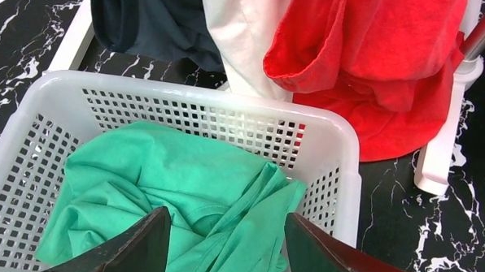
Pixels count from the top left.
Input: Suppose a fan blew on the white basket at column 67, row 106 from the side that faces away from the centre of the picture. Which way would it get pushed, right or left?
Output: right
Input: From the middle of the image, which direction, left or right, should a sideways sweep go so that it reaches the border having never met the white basket at column 67, row 106?
Output: right
